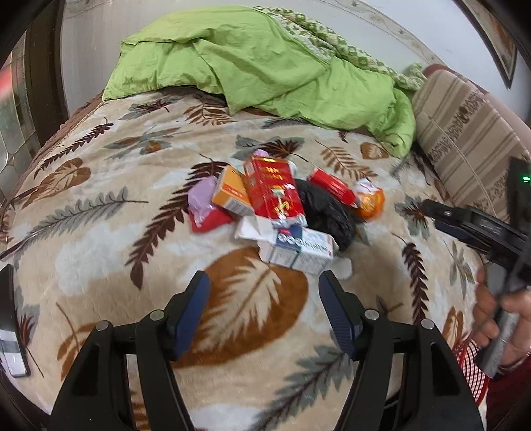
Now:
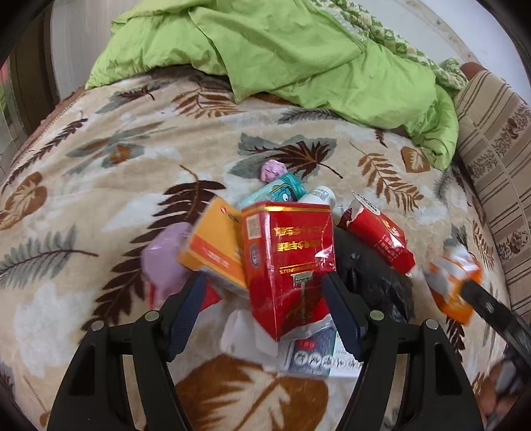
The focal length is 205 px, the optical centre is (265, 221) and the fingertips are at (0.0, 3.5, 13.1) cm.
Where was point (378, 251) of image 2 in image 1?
[329, 191]
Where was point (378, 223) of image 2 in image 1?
[327, 177]
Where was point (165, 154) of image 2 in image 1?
[188, 146]
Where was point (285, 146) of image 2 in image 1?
[267, 142]
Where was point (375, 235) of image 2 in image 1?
[326, 184]
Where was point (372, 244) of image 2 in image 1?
[324, 188]
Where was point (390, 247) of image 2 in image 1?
[337, 189]
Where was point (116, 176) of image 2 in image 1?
[156, 157]
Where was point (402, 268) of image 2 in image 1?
[347, 202]
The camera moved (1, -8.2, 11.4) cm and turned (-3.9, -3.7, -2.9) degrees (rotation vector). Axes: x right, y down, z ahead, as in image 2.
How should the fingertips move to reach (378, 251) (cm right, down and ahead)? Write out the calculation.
Match in image 1: (329, 191)
Lens distortion: too large to triangulate
Depth ≈ 14.3 cm
Right of the camera ≈ 9.0 cm
Down from the camera ≈ 2.4 cm
From the fingertips = (right, down, depth) - fingertips = (9.0, 2.4, 14.3) - (0.0, 3.5, 13.1) = (9.0, -1.1, 1.2) cm
Is that point where the fingertips would close? no
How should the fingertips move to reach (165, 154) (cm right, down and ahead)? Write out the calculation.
Match in image 1: (188, 146)
Lens distortion: noticeable, but triangulation still works here
With the camera's turn undone = (188, 146) rotated by (3.9, 3.7, 2.9) degrees = (205, 128)
Disparity in x = 205 - 165 = 40 px
Pixels from centre = 205 - 265 = -60 px
Depth = (focal length · move right - pixels from centre · move ahead) / disparity = (205 · 1 - (-60) · 11.4) / 40 = (205 - (-684)) / 40 = 889 / 40 = 22.2 cm
Right of the camera ≈ -12.4 cm
Down from the camera ≈ -8.2 cm
From the fingertips = (right, down, depth) - fingertips = (-12.4, -8.2, 22.2) - (0.0, 3.5, 13.1) = (-12.4, -11.7, 9.1) cm
Is that point where the fingertips would close? no
